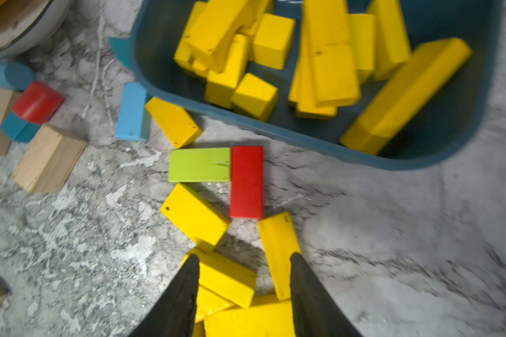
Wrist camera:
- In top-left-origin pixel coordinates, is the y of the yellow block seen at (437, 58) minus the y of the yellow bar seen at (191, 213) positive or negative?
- negative
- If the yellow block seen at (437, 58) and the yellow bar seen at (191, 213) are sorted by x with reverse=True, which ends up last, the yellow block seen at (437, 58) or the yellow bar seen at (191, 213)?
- the yellow bar
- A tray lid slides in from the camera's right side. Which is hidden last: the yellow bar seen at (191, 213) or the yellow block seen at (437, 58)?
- the yellow bar
